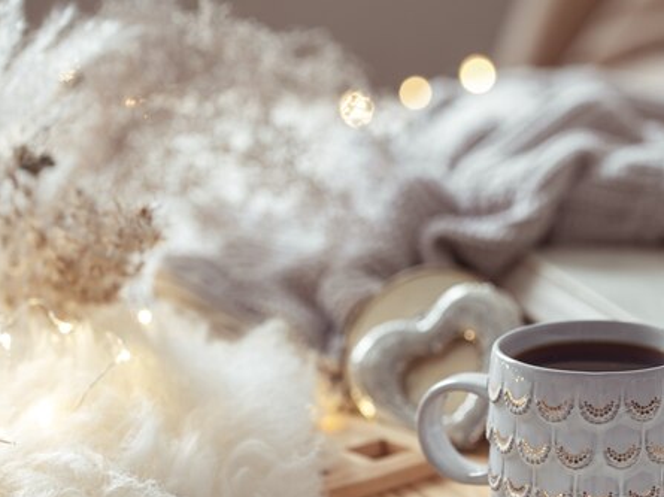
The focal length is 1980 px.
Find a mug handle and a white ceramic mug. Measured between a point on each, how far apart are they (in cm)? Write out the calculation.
Mug handle: at (439, 433), depth ≈ 85.9 cm
White ceramic mug: at (582, 447), depth ≈ 79.4 cm
Gap across the image ≈ 5.7 cm
Depth gap = 85.9 - 79.4 = 6.5 cm
Total distance = √(gap across the image² + depth gap²) = √(5.7² + 6.5²) = 8.6 cm
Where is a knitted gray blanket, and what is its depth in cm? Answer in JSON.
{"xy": [543, 196], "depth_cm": 110.6}
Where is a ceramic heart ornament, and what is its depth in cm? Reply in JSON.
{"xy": [424, 344], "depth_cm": 98.3}
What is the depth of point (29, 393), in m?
0.866
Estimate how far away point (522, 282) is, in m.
1.093
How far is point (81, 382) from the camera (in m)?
0.866
